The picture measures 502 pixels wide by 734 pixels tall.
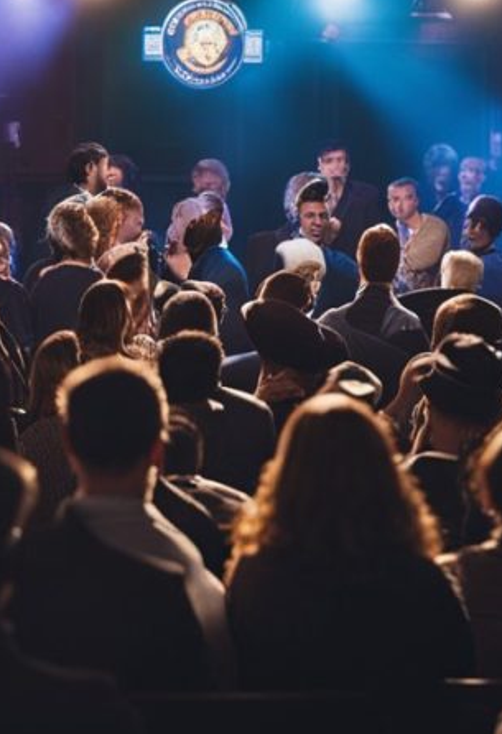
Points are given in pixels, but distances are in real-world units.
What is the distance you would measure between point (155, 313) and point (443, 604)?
14.6 feet

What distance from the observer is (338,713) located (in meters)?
2.39

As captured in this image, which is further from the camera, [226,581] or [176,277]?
[176,277]

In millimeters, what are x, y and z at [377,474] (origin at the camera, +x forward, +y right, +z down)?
(2573, 225, 188)

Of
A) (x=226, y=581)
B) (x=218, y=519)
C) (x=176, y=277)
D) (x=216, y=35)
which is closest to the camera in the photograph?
(x=226, y=581)

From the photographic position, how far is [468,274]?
6.14 meters

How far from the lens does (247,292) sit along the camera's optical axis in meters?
6.46

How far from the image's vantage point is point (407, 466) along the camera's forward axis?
11.3 feet

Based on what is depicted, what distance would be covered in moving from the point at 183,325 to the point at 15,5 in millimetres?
10430

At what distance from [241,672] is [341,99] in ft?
39.7

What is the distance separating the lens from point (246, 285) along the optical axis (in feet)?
20.9

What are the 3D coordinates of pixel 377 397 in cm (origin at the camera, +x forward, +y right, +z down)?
(462, 41, 9)

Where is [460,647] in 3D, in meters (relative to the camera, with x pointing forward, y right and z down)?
(2.50, 0.36, 0.47)

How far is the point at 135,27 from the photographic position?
14.1m

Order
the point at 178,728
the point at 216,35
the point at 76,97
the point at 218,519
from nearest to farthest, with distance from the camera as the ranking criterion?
the point at 178,728
the point at 218,519
the point at 216,35
the point at 76,97

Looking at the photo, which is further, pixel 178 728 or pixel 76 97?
pixel 76 97

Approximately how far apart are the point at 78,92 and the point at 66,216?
346 inches

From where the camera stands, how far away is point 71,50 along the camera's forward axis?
1419 cm

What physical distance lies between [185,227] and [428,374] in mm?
3135

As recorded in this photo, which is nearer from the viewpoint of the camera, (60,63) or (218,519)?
(218,519)

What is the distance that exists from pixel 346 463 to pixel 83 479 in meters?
0.48

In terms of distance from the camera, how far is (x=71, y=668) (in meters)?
2.27

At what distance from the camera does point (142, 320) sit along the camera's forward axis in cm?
577
